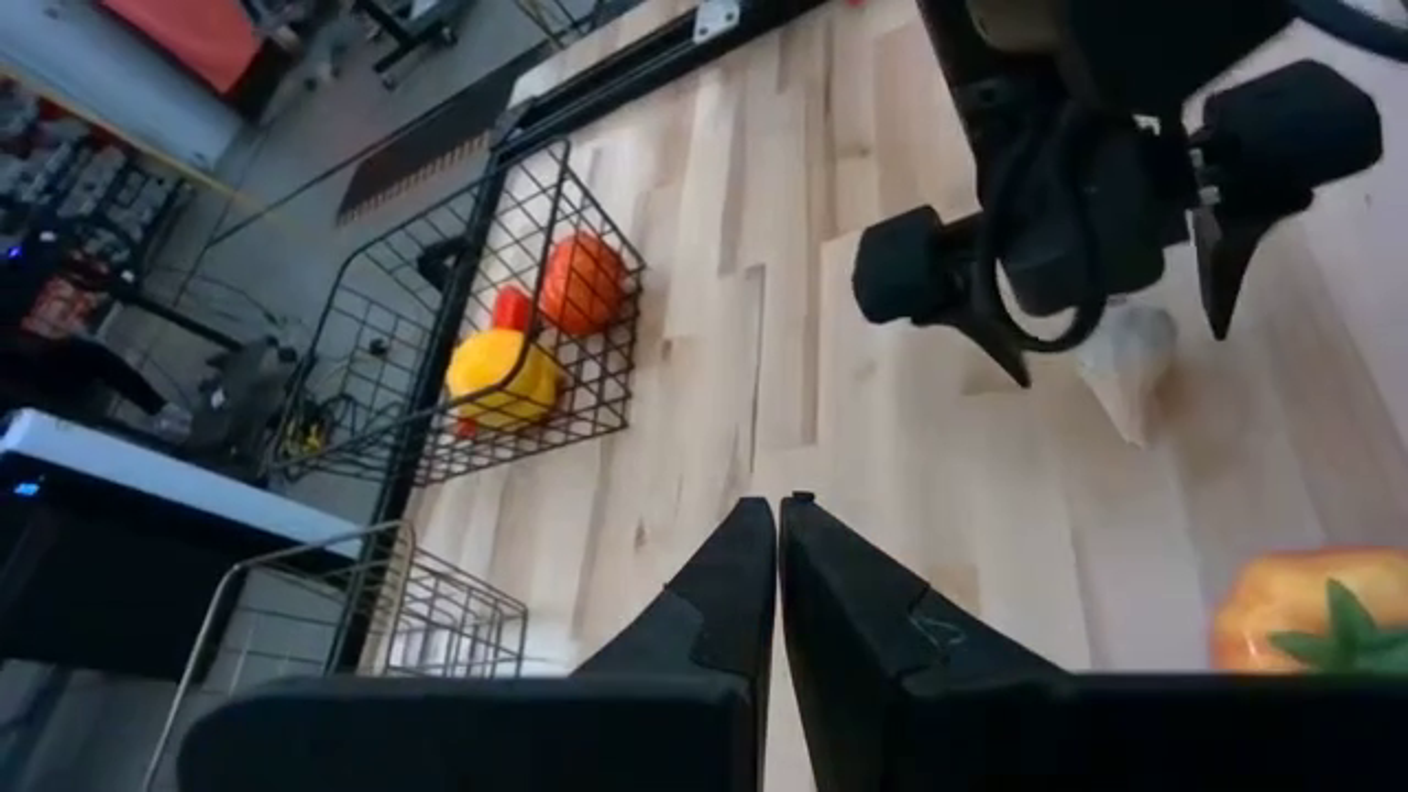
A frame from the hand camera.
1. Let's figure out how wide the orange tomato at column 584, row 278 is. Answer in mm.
64
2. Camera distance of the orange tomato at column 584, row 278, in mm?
552
